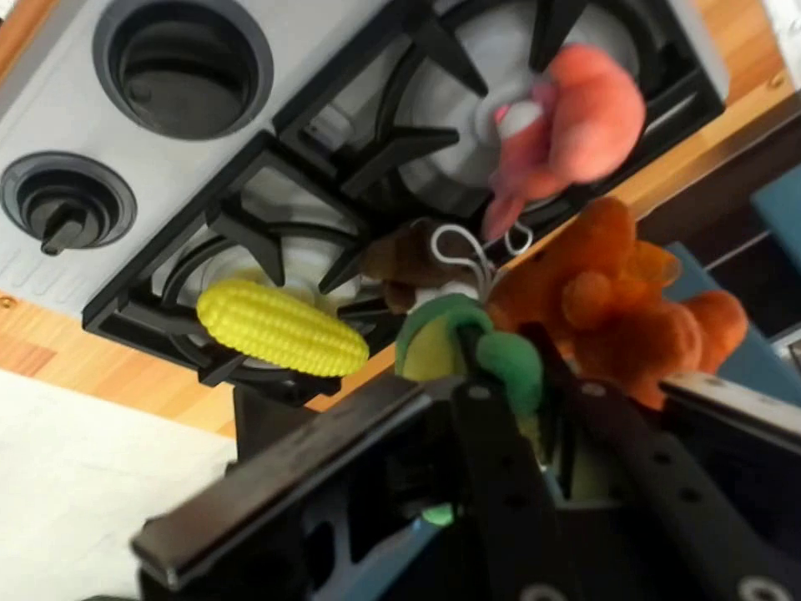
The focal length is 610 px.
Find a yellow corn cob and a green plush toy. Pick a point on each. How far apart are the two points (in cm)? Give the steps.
Yellow corn cob: at (284, 328), depth ≈ 28.5 cm
Green plush toy: at (511, 360), depth ≈ 14.0 cm
Gap across the image ≈ 8.1 cm
Depth gap = 28.5 − 14.0 = 14.5 cm
Distance = √(gap across the image² + depth gap²) = √(8.1² + 14.5²) = 16.6 cm
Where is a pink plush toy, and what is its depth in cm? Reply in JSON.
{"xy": [596, 118], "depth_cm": 20.6}
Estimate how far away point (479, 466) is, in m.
0.10
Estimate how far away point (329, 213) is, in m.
0.27
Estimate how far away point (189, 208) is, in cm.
25.6
